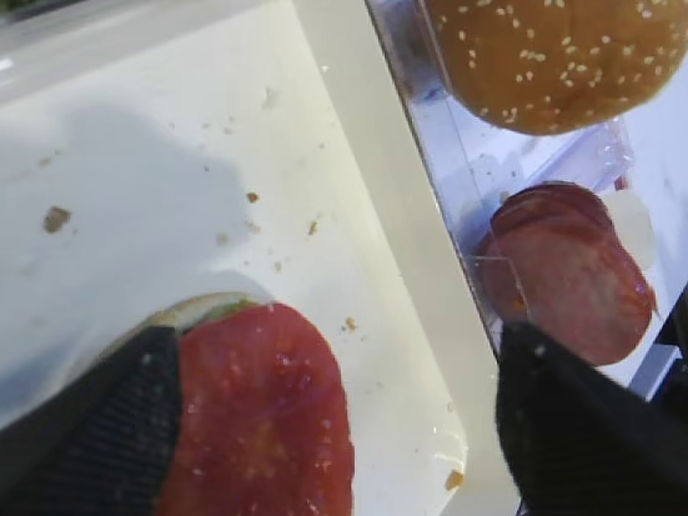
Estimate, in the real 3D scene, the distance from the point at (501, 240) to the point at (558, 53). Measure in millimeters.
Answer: 78 millimetres
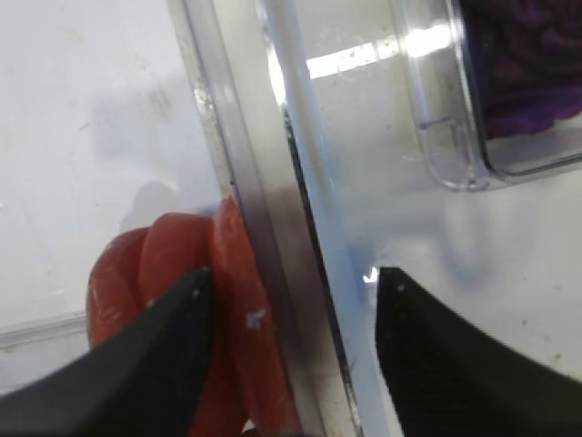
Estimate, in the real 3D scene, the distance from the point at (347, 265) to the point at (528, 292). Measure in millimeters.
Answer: 69 millimetres
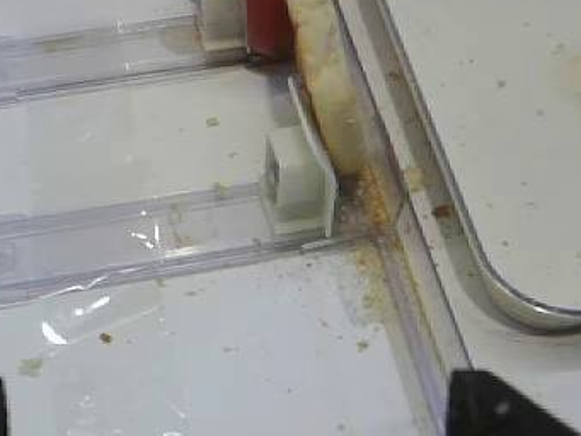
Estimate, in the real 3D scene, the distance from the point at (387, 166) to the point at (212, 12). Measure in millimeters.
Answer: 101 millimetres
